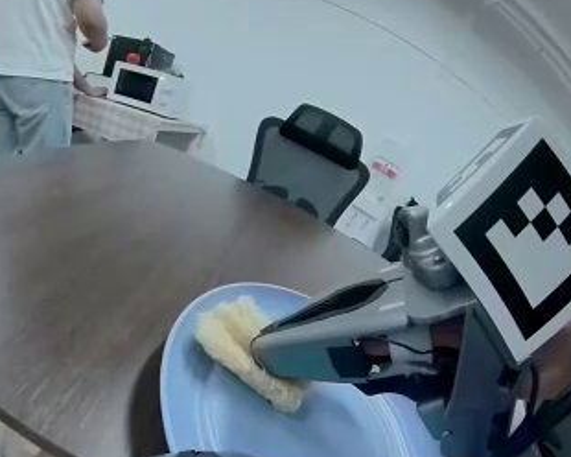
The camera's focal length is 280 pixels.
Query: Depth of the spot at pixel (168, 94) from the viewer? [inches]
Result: approx. 68.8 in
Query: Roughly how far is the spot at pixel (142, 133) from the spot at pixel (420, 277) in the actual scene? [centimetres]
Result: approx. 195.3 cm
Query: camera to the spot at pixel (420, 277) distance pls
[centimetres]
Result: approx. 14.1 cm
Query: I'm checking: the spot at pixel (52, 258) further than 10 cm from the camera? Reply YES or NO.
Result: YES
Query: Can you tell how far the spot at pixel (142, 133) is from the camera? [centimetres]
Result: approx. 171.1 cm
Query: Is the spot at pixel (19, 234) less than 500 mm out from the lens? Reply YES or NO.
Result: YES
